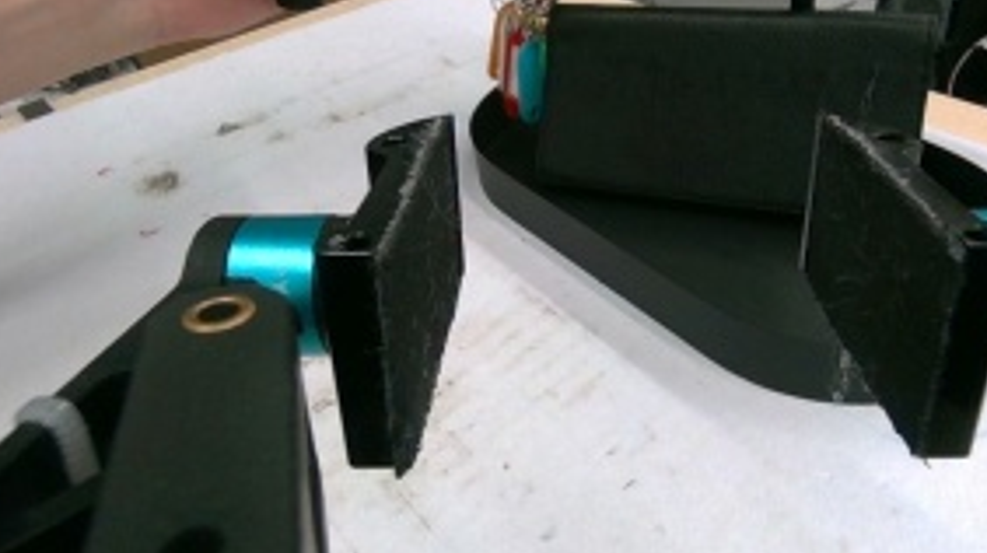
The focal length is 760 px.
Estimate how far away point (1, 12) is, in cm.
30.5
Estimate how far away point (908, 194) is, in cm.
8.7
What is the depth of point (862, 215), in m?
0.098
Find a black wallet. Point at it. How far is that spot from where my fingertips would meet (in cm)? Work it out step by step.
Where the fingertips would meet: at (634, 260), depth ≈ 11.2 cm
Black wallet: at (691, 89), depth ≈ 37.1 cm
Ahead = object depth - fingertip depth = 37.1 - 11.2 = 25.9 cm
Right of the fingertips ≈ 4.8 cm
Down from the fingertips ≈ -6.8 cm
Straight-line distance = sqrt(ahead^2 + right^2 + down^2) = sqrt(25.9^2 + 4.8^2 + (-6.8)^2) = 27.2 cm
